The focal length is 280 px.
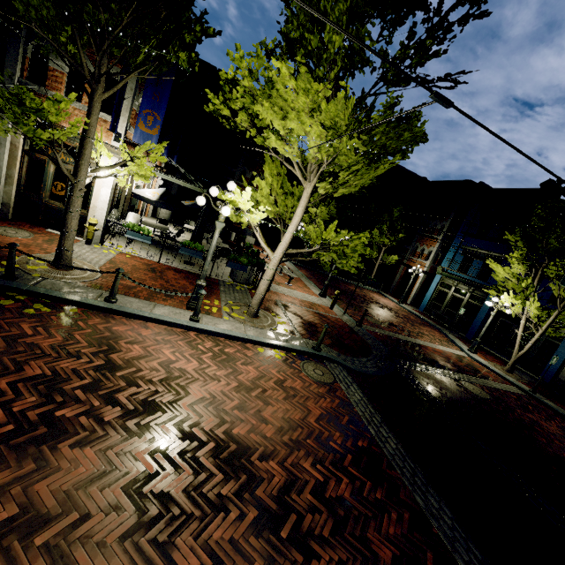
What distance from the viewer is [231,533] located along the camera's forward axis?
3.21m

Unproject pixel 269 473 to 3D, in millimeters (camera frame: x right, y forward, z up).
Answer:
(-187, 4129, -2793)

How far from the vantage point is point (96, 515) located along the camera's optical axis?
2922mm

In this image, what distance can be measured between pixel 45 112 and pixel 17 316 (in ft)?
12.5

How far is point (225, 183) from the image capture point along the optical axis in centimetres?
2548

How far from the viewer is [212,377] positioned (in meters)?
5.75

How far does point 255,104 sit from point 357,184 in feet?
10.8

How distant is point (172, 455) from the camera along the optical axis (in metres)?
3.84

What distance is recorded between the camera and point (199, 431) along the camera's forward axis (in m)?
4.38

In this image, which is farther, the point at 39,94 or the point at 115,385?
the point at 39,94

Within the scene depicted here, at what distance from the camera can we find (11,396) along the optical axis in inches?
149

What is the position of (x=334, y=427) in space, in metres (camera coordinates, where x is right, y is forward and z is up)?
(1.03, 5.66, -2.91)

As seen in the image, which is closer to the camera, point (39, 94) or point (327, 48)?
point (327, 48)

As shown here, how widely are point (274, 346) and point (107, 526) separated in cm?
534

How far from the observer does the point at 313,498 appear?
4.01 metres

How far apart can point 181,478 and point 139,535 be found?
2.39 ft

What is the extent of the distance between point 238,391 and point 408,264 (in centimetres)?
2687

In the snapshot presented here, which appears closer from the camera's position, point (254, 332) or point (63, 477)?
point (63, 477)

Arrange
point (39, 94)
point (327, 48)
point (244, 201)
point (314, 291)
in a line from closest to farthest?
1. point (327, 48)
2. point (244, 201)
3. point (39, 94)
4. point (314, 291)

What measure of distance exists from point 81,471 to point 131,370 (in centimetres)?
198

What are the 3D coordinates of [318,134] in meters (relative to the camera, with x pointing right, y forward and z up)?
(0.79, 6.25, 3.27)

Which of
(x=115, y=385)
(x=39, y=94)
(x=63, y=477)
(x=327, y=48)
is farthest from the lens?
(x=39, y=94)

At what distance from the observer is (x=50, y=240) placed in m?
9.15
